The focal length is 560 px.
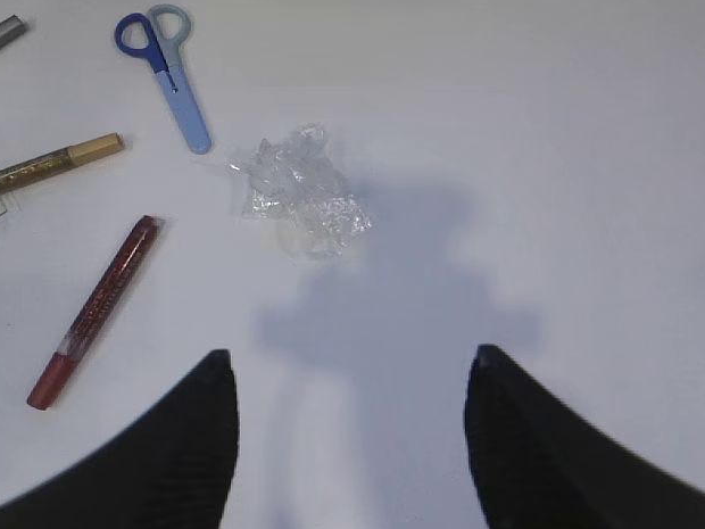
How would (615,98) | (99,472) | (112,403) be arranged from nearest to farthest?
(99,472)
(112,403)
(615,98)

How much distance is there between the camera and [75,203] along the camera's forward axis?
376mm

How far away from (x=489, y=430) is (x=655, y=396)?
0.276 m

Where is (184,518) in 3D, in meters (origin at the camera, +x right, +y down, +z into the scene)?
(-0.026, 0.039, 0.087)

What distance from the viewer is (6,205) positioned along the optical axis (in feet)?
1.240

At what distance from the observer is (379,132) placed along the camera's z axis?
14.93 inches

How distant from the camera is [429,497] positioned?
0.322m

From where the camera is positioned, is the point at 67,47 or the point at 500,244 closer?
the point at 500,244

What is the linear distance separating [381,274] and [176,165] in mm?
159

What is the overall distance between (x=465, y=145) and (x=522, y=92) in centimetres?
5.6

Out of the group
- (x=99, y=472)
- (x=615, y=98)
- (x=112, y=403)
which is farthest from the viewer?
(x=615, y=98)

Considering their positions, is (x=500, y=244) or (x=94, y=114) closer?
(x=500, y=244)

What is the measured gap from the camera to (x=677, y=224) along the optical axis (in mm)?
354

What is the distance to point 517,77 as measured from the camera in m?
0.385

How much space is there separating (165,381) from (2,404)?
100 millimetres

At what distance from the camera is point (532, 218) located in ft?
1.179

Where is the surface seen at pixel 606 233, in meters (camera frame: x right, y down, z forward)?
(0.161, -0.020, 0.355)

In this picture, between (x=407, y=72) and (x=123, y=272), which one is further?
(x=407, y=72)

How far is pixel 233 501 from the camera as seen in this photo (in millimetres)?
326

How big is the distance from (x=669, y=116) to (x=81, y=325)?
401 millimetres

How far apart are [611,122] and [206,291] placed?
289 mm

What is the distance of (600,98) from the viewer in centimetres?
37.8

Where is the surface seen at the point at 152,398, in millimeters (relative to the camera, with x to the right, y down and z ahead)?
(-121, 81, 343)
